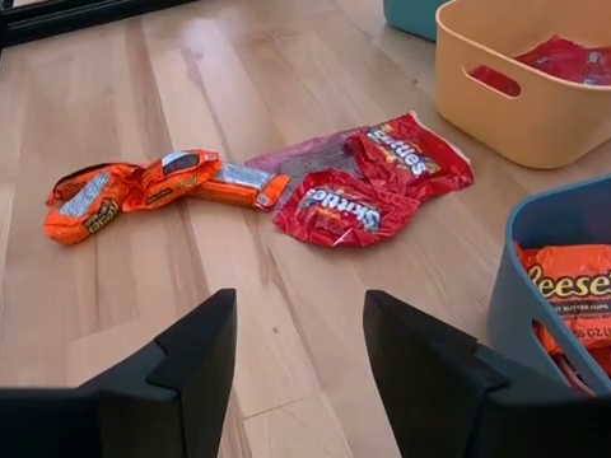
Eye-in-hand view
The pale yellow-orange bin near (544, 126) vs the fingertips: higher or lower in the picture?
Higher.

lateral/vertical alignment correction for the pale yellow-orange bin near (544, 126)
17.3 cm to the right, then 2.6 cm up.

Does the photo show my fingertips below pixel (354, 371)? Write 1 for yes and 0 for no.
0.

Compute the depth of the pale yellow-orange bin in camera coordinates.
Around 26.9 cm.

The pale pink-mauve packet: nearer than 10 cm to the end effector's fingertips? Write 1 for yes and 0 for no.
0

